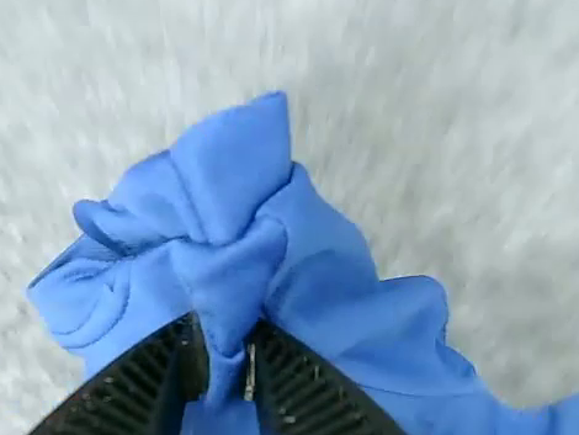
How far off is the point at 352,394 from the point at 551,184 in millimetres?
244

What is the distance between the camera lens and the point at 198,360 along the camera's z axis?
4.88 inches

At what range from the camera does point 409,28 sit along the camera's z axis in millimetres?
298

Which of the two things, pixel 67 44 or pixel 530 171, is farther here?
pixel 530 171

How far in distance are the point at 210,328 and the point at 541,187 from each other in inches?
9.27

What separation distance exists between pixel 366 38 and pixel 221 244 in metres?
0.196

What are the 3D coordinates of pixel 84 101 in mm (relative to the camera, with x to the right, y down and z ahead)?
(-97, -55, 261)

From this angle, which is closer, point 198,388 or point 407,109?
point 198,388

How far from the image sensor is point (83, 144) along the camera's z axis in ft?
0.849

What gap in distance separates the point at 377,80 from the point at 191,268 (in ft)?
0.636

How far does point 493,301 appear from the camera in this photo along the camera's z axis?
29.1 centimetres

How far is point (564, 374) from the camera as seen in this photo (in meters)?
0.294

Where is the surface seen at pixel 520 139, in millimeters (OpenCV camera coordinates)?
(119, -40, 305)

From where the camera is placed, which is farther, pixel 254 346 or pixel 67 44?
pixel 67 44

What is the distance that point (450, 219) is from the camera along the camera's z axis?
29.1 centimetres

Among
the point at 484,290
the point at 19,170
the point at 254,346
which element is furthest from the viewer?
the point at 484,290

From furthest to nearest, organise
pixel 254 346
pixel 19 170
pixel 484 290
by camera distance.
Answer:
pixel 484 290 → pixel 19 170 → pixel 254 346

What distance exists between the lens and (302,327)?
0.481ft

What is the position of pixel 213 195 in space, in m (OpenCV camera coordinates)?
(-0.017, -0.005, 0.128)

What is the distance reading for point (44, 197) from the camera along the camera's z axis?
0.829ft

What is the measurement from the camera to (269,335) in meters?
0.126

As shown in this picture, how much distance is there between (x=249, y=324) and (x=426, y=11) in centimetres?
22.9
